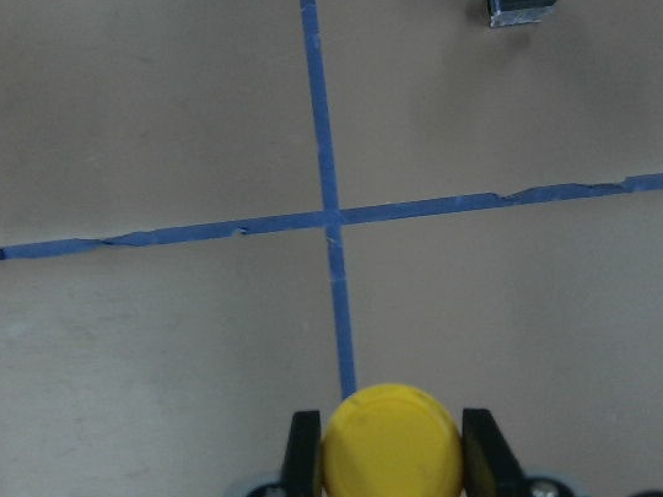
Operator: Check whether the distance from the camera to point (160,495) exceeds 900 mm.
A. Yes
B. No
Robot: B. No
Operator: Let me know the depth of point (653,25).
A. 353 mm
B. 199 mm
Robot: A. 353 mm
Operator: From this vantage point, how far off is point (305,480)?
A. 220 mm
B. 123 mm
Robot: B. 123 mm
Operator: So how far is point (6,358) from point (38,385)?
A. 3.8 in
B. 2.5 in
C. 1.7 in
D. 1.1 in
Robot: D. 1.1 in
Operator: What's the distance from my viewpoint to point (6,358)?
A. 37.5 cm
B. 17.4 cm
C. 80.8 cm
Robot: A. 37.5 cm
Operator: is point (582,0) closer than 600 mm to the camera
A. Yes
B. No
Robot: A. Yes
